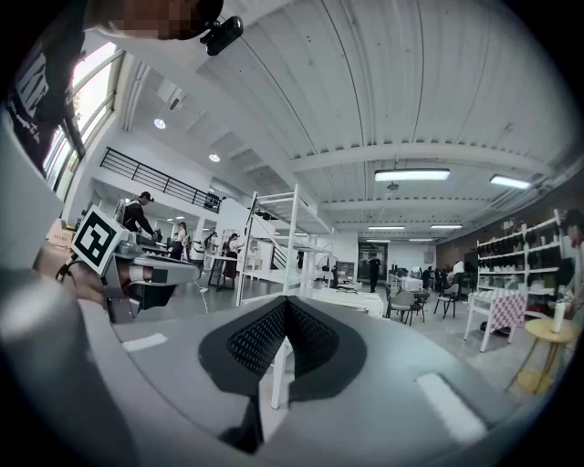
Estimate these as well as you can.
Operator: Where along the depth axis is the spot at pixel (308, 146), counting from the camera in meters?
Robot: About 1.90 meters.
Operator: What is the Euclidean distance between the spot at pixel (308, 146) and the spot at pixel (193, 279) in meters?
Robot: About 2.22 meters.
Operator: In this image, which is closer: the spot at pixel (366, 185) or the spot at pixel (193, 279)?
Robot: The spot at pixel (193, 279).
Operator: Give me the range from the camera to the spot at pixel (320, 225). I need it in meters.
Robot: About 2.32 meters.
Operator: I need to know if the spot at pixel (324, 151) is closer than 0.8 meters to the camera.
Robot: No.
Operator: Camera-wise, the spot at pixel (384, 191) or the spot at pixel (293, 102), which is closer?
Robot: The spot at pixel (293, 102).
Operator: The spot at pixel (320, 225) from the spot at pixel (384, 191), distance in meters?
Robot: About 1.89 meters.
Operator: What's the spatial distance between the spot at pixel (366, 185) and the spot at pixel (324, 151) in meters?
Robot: About 1.34 meters.
